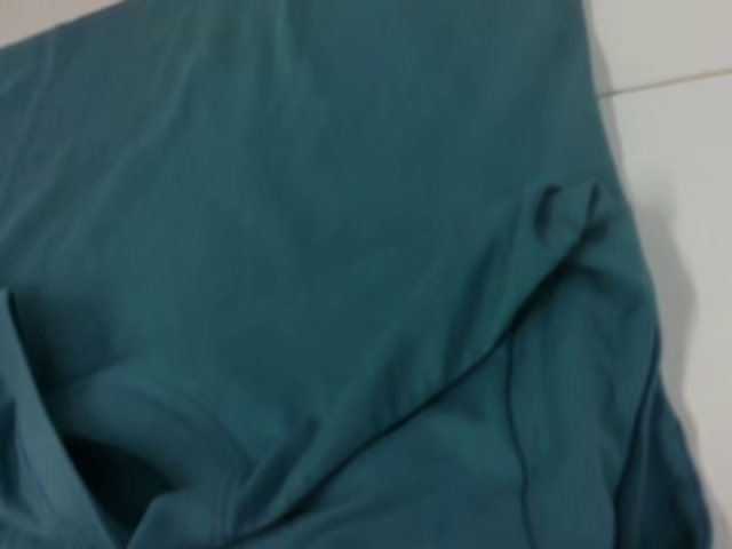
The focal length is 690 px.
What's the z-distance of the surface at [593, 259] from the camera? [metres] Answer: about 0.243 metres
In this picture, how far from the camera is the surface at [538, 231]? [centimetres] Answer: about 25.8 centimetres
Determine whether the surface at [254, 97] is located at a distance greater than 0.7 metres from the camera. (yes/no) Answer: no
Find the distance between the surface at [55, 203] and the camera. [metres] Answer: about 0.386 metres
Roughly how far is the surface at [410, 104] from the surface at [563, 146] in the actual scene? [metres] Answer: about 0.082 metres
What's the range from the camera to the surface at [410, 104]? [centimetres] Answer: about 32.9 centimetres
